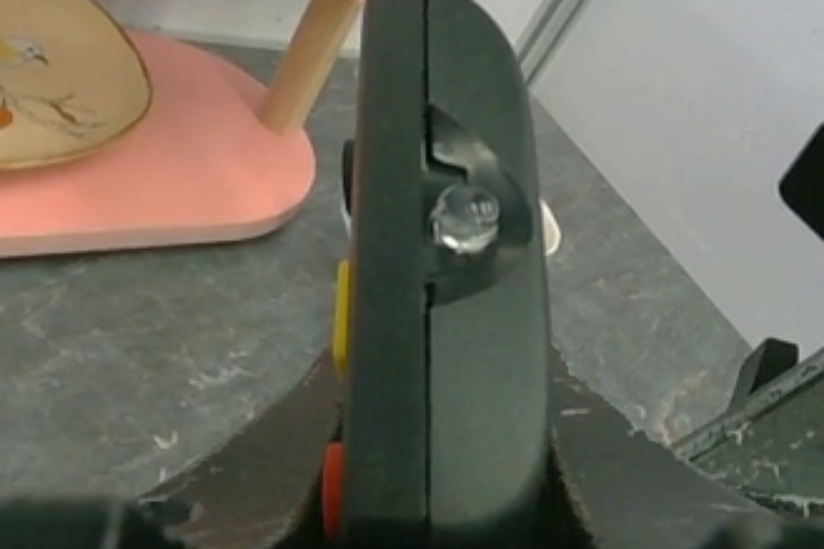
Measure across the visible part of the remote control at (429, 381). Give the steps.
Physical span ≈ 1.7 cm
Edges: (348, 379), (550, 385)
Apparent span = sqrt((550 - 348)^2 + (385 - 379)^2) = 202 px
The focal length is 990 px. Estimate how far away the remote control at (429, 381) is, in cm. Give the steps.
Depth = focal length * physical span / apparent span = 990 * 1.7 / 202 = 8.3 cm
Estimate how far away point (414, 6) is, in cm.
10.0
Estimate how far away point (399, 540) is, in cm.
7.1
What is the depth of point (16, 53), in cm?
54.7
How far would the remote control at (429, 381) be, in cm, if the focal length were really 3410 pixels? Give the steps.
Depth = focal length * physical span / apparent span = 3410 * 1.7 / 202 = 28.7 cm
